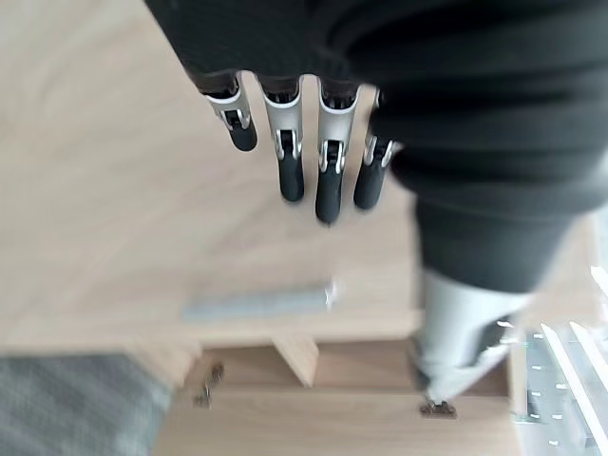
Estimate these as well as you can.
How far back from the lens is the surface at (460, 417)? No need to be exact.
Judging by eye, the surface at (460, 417) is 507 mm from the camera.
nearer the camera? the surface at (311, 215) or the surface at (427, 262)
Looking at the surface at (311, 215) and the surface at (427, 262), what sits nearer the lens is the surface at (427, 262).
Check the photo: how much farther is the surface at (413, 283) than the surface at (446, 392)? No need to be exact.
How much farther the surface at (413, 283) is than the surface at (446, 392) from the camera: 38 mm.
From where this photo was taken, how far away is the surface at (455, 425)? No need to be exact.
Measured from the camera, the surface at (455, 425) is 502 mm away.
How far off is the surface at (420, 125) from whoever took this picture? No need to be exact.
The depth at the surface at (420, 125) is 56 mm.
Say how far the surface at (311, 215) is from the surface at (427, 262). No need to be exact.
From the surface at (311, 215) to the surface at (427, 262) it is 114 mm.
